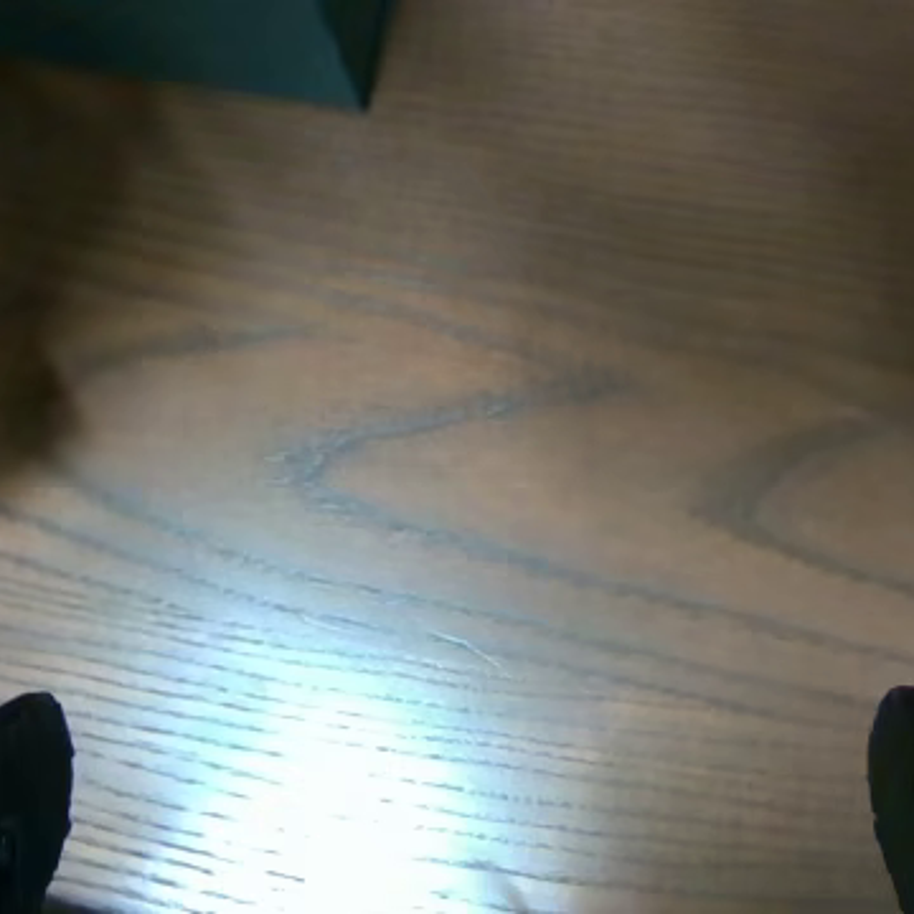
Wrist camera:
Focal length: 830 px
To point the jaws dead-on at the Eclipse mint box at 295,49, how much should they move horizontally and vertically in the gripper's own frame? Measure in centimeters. Left by 5.0cm, then up by 7.9cm
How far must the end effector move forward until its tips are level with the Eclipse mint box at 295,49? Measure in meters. 0.198m
